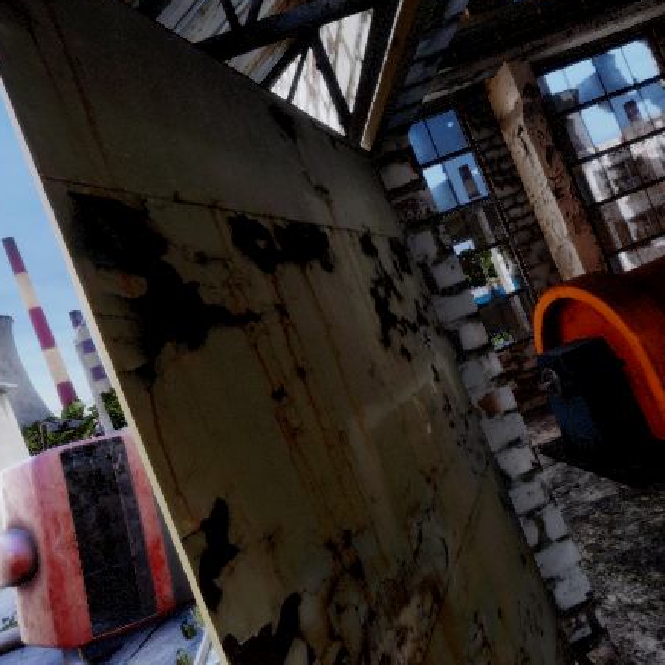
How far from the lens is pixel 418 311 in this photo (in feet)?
10.3

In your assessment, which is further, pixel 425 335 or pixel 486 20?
pixel 486 20

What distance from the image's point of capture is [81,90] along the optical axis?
122cm

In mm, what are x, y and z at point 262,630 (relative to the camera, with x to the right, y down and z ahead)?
(-159, 672, 1077)

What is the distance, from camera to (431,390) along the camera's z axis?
2786mm

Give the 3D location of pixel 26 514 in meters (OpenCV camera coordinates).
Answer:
(-4.59, 2.74, 7.16)

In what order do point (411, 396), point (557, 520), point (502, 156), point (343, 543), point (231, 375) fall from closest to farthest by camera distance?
point (231, 375), point (343, 543), point (411, 396), point (557, 520), point (502, 156)

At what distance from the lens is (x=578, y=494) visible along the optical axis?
5.81 meters

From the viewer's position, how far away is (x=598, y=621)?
3.44 m

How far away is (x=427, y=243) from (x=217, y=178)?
86.8 inches

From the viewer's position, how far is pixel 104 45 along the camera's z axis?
4.47 feet

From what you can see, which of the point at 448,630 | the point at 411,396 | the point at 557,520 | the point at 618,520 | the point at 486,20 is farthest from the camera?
the point at 486,20

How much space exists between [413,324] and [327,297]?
3.43 ft

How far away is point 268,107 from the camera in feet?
7.25

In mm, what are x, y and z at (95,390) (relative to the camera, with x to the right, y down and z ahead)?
(-12829, 3183, 26102)

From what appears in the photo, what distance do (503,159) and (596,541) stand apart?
793 centimetres

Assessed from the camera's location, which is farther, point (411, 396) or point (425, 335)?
point (425, 335)

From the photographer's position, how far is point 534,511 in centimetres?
347

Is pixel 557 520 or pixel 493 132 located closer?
pixel 557 520

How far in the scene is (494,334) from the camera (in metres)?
31.2

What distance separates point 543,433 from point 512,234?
13.5 feet

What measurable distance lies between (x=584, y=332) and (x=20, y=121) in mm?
7115

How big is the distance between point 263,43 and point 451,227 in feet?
108
